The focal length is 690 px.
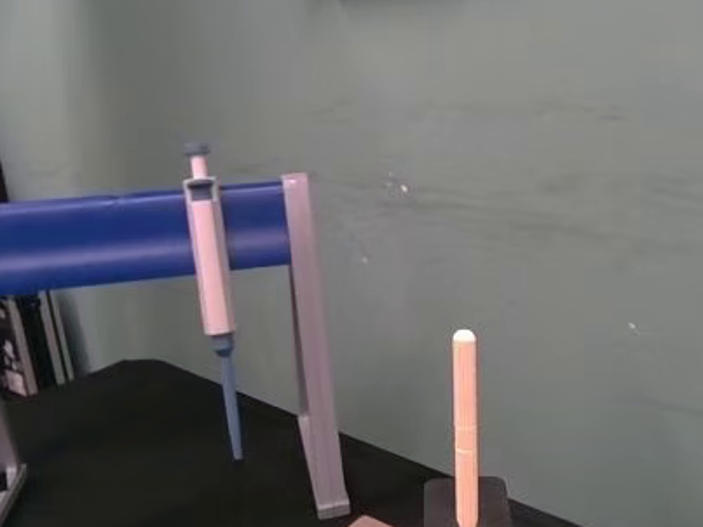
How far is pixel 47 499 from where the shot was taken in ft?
2.098

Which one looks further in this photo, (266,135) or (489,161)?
(266,135)

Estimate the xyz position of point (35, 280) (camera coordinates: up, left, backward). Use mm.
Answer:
(-12, 234, -538)

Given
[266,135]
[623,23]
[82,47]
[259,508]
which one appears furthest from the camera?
[82,47]

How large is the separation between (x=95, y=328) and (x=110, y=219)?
4.132 feet

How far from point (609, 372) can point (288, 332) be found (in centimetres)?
56.5

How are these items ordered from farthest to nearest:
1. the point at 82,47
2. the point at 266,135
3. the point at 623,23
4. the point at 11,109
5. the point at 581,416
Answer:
the point at 11,109 → the point at 82,47 → the point at 266,135 → the point at 581,416 → the point at 623,23

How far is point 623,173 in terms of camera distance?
70.6 cm

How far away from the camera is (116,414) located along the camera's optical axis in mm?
792

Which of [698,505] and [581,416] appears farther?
[581,416]

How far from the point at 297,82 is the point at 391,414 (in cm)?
51.5

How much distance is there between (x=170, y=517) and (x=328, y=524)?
138 mm

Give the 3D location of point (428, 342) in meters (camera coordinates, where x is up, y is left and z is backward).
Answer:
(-0.111, -0.109, -0.964)

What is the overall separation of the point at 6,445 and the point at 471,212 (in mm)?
553

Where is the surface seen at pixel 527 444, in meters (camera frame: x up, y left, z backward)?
(-0.238, -0.232, -0.889)

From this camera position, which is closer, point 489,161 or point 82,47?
point 489,161

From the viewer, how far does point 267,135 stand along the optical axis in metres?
1.084

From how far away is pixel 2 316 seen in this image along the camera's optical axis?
1.683m

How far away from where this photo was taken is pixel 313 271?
56.4 centimetres

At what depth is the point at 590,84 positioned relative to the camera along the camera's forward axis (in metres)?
0.707

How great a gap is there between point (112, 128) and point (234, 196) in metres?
0.940

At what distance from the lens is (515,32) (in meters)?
0.752

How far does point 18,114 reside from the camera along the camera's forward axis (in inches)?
65.49
